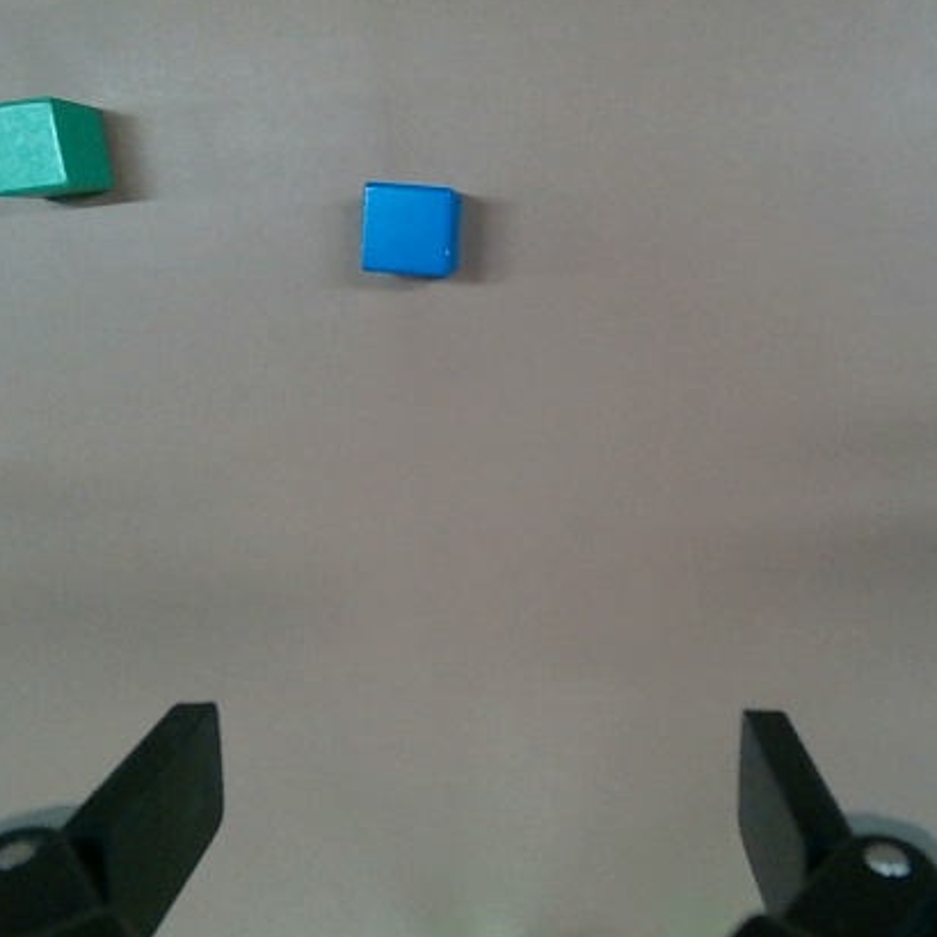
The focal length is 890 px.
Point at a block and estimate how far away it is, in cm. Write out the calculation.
Position in the image: (42, 145)
Opposite edges: (36, 100), (48, 197)
Size in pixels = √((48 - 36)² + (197 - 100)²) = 98 px
Actual size ≈ 5.4 cm
Depth = focal length · actual size / size in pixels = 890 · 5.4 / 98 = 49.0 cm
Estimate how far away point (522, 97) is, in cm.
52.4
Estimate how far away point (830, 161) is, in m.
0.522
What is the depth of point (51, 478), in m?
0.584
